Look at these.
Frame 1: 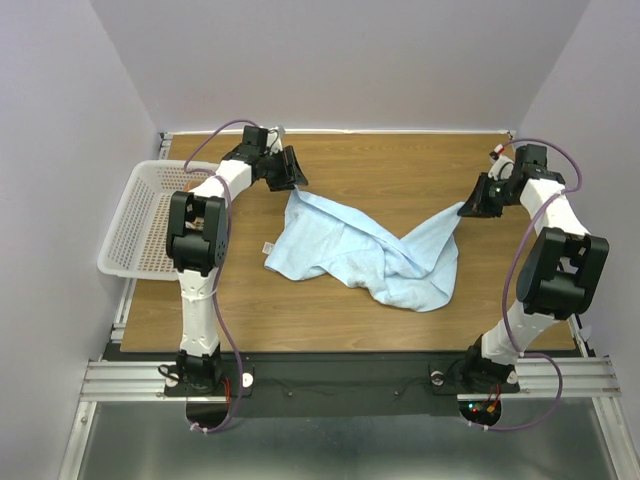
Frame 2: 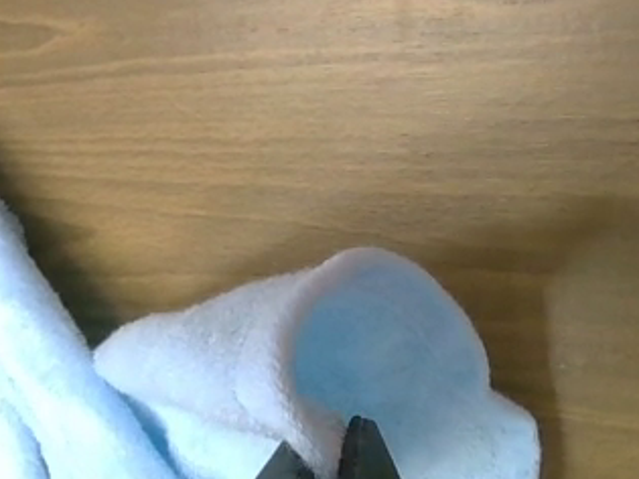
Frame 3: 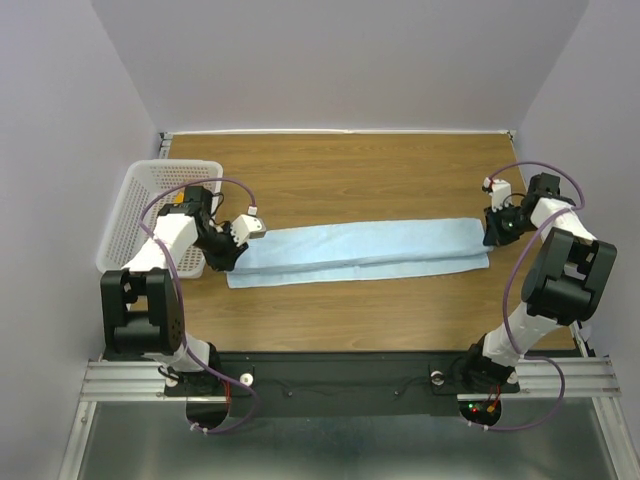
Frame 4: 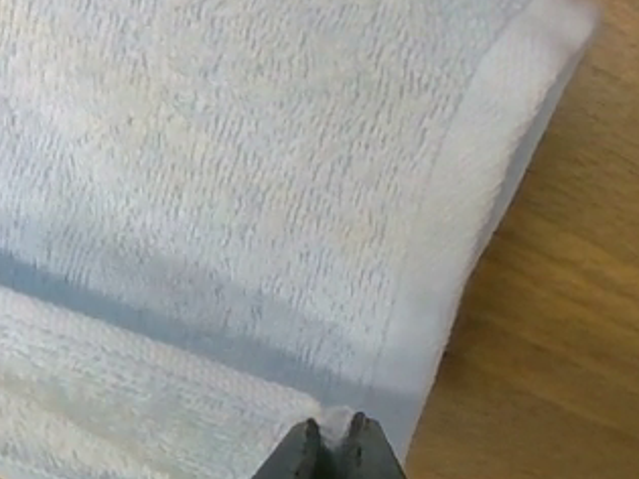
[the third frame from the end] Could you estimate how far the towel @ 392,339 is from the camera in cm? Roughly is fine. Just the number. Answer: 19
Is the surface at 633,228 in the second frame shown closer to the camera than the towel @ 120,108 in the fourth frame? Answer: no
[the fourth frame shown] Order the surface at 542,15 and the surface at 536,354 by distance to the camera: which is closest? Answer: surface at 542,15
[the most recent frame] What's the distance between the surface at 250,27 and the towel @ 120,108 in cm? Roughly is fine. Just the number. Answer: 3
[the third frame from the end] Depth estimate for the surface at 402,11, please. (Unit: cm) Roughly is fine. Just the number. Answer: 23
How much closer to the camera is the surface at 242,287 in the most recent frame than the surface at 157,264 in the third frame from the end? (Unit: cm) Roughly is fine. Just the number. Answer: 13
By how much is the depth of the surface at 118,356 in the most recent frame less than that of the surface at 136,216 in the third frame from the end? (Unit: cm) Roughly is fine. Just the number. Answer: 12
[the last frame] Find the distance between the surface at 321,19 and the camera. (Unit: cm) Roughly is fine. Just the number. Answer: 16
